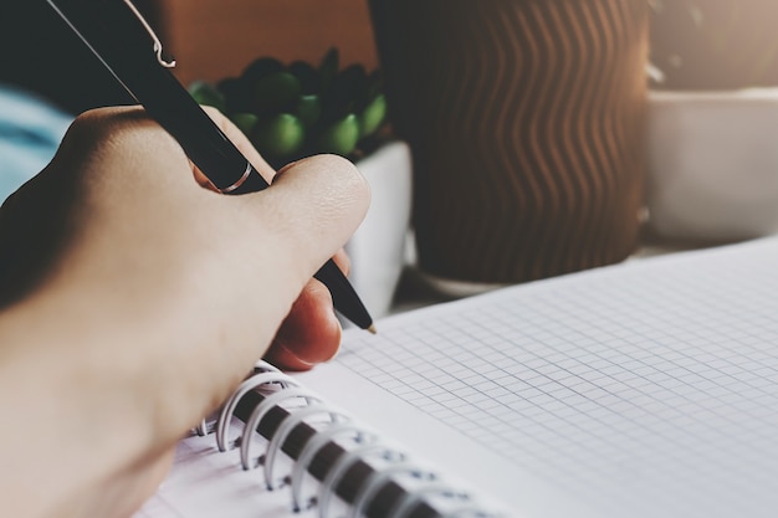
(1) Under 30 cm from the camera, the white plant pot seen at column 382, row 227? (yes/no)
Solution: no
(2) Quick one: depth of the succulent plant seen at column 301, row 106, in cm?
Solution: Roughly 50.4 cm from the viewpoint.
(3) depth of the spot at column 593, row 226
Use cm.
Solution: Approximately 55.1 cm.
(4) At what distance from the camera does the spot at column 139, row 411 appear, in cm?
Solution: Roughly 34.5 cm.
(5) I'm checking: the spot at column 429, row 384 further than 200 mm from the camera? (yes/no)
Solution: yes
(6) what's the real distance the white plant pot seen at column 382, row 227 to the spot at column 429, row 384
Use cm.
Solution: Just about 11.6 cm.
